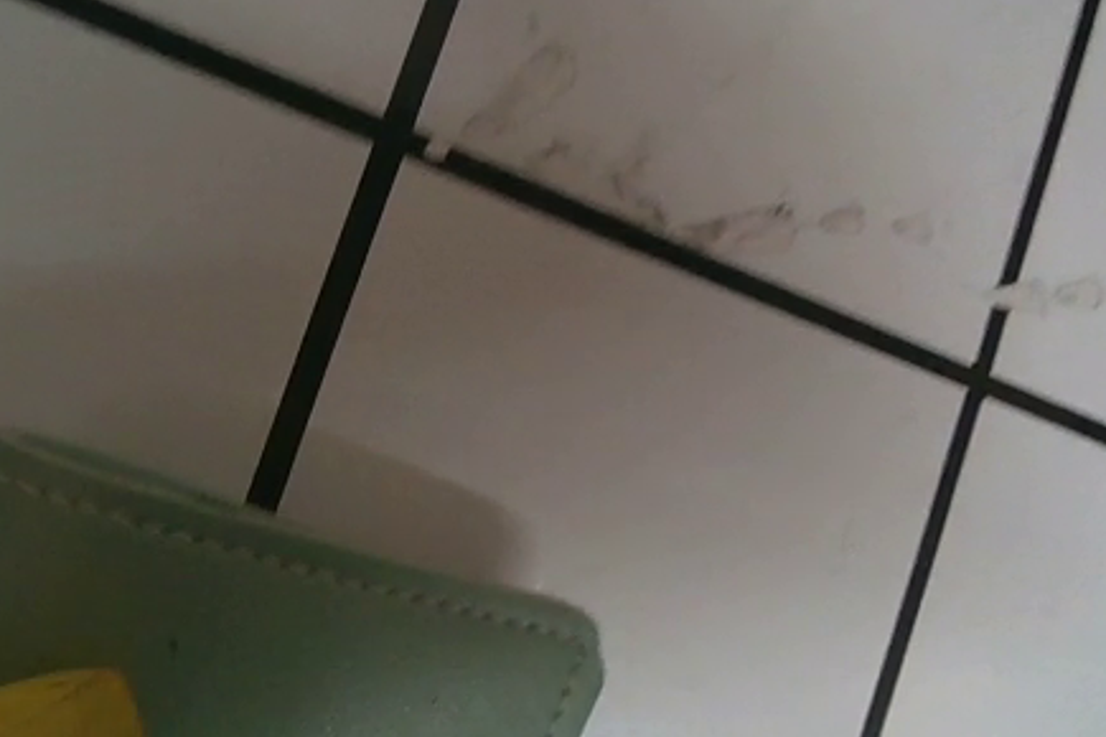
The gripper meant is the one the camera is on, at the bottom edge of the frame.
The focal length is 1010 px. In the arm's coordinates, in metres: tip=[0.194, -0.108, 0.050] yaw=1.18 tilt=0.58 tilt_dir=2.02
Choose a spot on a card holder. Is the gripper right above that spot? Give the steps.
Card holder: pixel (296, 723)
Spot straight below the gripper: (536, 631)
Gap right in the image ~ -0.028 m
Gap up in the image ~ -0.006 m
Image right, in the arm's axes = (cos(yaw), sin(yaw)) = (cos(1.18), sin(1.18)) = (0.381, 0.925)
Image up, in the arm's axes = (-sin(yaw), cos(yaw)) = (-0.925, 0.381)
Move = gap right * image right + gap up * image up = -0.028 * (0.381, 0.925) + (-0.006) * (-0.925, 0.381) = (-0.005, -0.028) m
Goal = tip + move = (0.194, -0.108) + (-0.005, -0.028) = (0.189, -0.136) m
Length of the move = sqrt((-0.005)**2 + (-0.028)**2) = 0.028 m
Lined up (within 0.02 m)? 0.028 >= 0.02, so no
